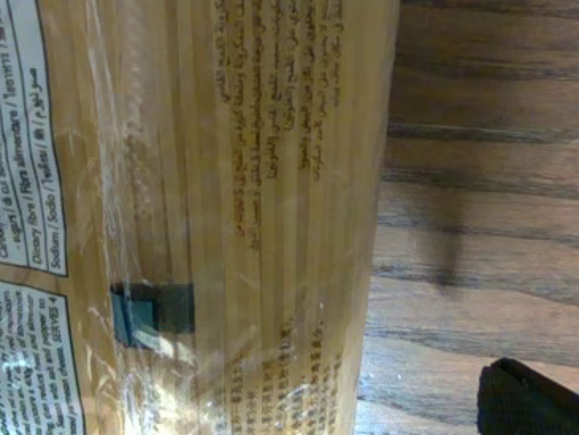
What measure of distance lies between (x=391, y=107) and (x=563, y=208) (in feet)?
0.15

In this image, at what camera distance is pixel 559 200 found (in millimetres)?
117

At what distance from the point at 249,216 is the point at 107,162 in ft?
0.06

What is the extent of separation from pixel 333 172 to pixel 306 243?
0.035ft

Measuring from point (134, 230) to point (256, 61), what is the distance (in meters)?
0.03

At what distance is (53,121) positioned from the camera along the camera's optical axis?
0.201 feet

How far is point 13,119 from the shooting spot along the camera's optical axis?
0.201 feet

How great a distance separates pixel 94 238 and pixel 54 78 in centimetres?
2.1

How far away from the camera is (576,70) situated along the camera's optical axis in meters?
0.11

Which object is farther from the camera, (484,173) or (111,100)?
(484,173)

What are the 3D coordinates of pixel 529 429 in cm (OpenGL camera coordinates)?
(3.6, -3.2, -8.3)

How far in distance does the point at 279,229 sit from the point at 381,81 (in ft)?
0.08

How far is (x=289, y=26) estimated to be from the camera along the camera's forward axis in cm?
6.0

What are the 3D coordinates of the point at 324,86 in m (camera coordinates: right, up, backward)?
(0.004, 0.017, -0.066)

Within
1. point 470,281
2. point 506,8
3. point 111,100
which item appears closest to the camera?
point 111,100

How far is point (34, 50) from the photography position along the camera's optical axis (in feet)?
0.19

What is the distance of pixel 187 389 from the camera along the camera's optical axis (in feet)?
0.25

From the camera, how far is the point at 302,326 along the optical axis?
7.9 cm

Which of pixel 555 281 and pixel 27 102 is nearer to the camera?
pixel 27 102

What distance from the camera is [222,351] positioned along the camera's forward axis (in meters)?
0.07

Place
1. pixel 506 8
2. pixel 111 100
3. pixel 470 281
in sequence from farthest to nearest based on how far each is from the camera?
pixel 470 281
pixel 506 8
pixel 111 100

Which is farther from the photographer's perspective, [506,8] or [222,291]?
[506,8]

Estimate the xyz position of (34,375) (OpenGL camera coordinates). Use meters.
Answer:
(-0.039, -0.024, -0.076)
